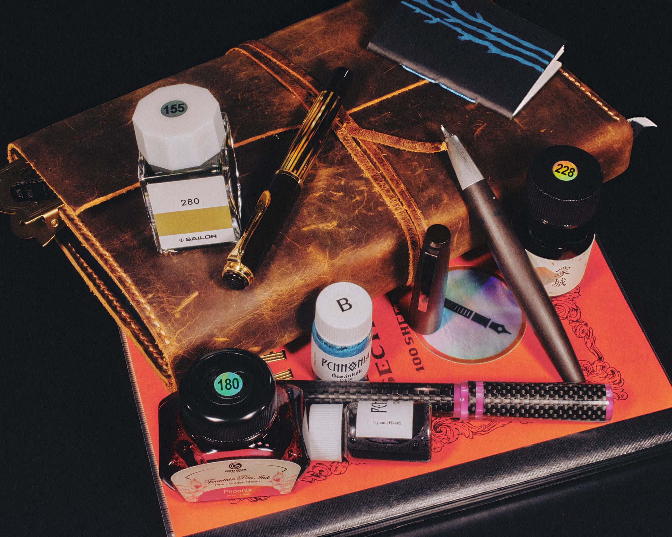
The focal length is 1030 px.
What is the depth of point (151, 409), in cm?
45.4
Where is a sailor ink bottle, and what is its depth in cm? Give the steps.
Position in the image: (186, 168)
Edges: (173, 86), (200, 246)
Apparent size = √((200 - 173)² + (246 - 86)²) = 162 px
Physical size ≈ 6.4 cm
Depth = focal length × physical size / apparent size = 1030 × 6.4 / 162 = 40.7 cm
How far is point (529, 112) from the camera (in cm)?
48.9
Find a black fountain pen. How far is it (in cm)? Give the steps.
Position in the image: (513, 262)
Edges: (443, 127), (576, 381)
Apparent size = √((576 - 443)² + (381 - 127)²) = 287 px
Physical size ≈ 12.6 cm
Depth = focal length × physical size / apparent size = 1030 × 12.6 / 287 = 45.2 cm
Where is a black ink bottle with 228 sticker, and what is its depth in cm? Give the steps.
Position in the image: (559, 215)
Edges: (553, 296), (564, 145)
Apparent size = √((564 - 553)² + (296 - 145)²) = 151 px
Physical size ≈ 6.5 cm
Depth = focal length × physical size / apparent size = 1030 × 6.5 / 151 = 44.3 cm
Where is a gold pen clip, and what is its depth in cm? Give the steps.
Position in the image: (244, 239)
Edges: (234, 273), (266, 190)
Apparent size = √((266 - 234)² + (273 - 190)²) = 89 px
Physical size ≈ 3.7 cm
Depth = focal length × physical size / apparent size = 1030 × 3.7 / 89 = 42.8 cm
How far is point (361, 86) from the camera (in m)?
0.50
